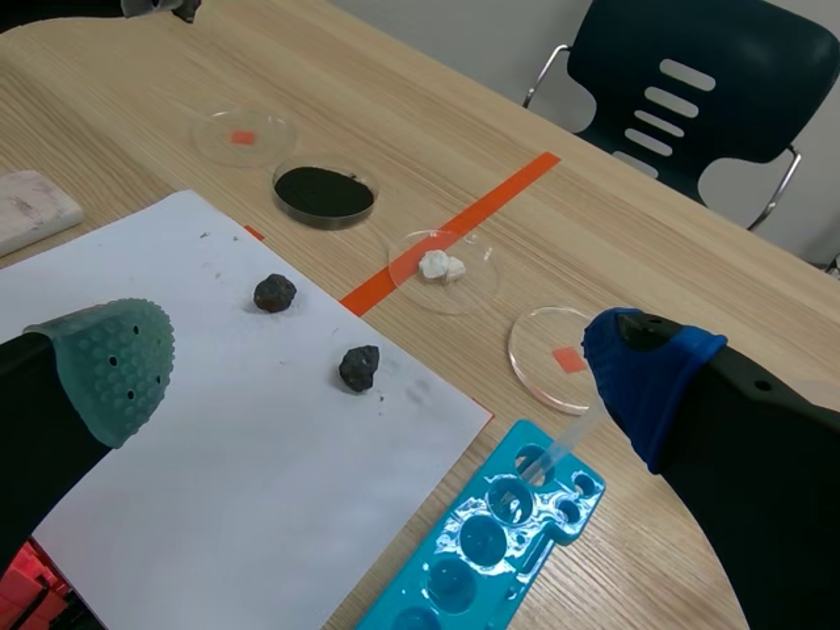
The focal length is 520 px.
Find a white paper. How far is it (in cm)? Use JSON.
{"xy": [243, 512], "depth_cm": 26.5}
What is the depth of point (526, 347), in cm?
37.4
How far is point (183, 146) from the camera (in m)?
0.444
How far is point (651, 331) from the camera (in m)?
0.091
